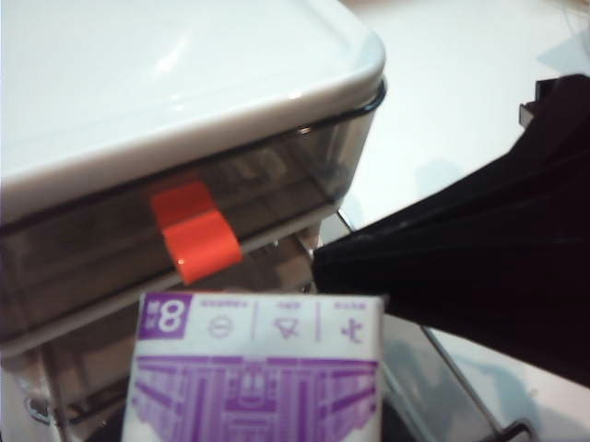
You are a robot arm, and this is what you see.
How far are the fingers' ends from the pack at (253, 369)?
Measured from the fingertips, the pack at (253, 369) is 2.3 centimetres away.
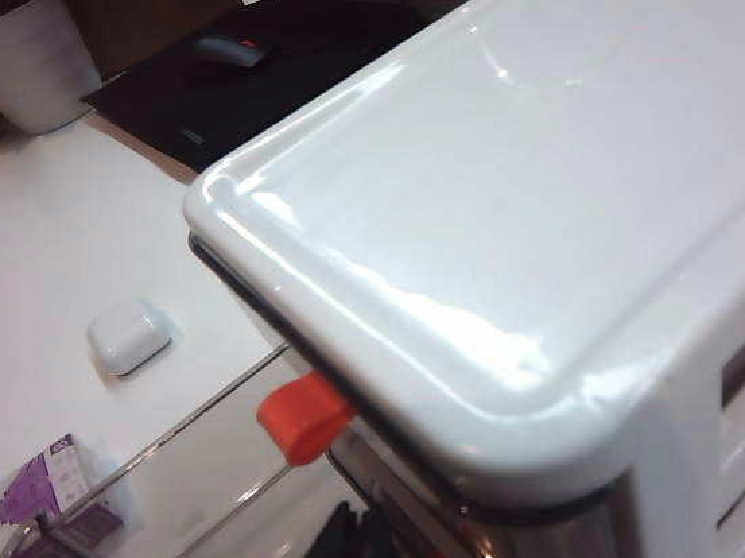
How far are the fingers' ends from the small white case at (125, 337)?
Measured from the fingertips, the small white case at (125, 337) is 32.2 centimetres away.
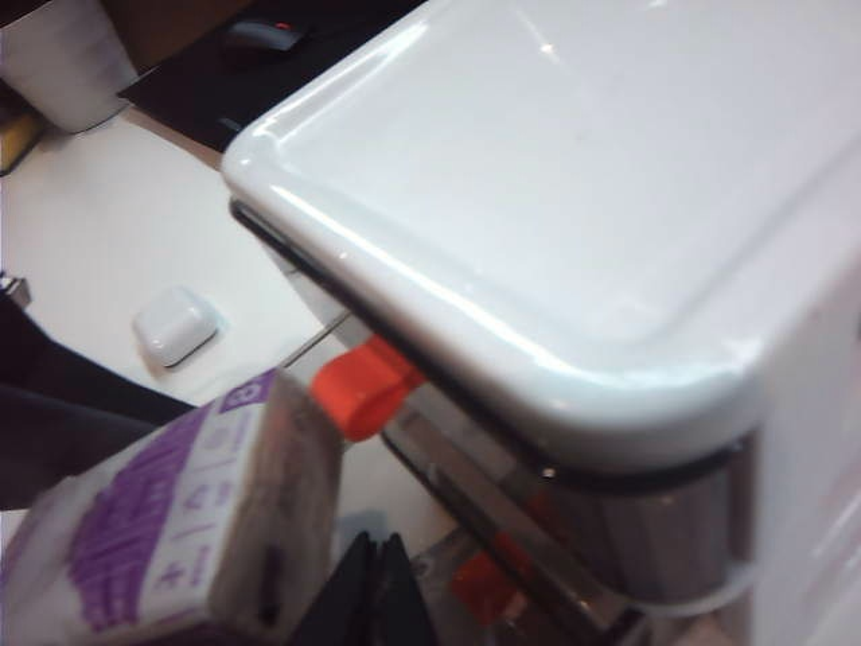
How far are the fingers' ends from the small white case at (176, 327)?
Measured from the fingertips, the small white case at (176, 327) is 30.8 centimetres away.
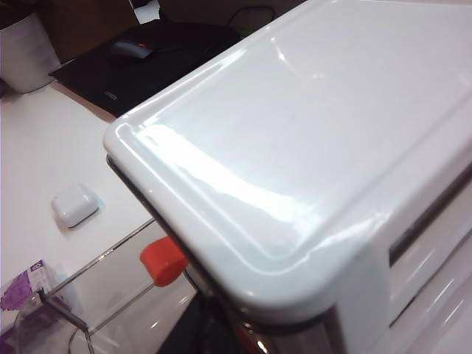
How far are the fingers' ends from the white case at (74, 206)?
Measured from the fingertips, the white case at (74, 206) is 32.4 centimetres away.
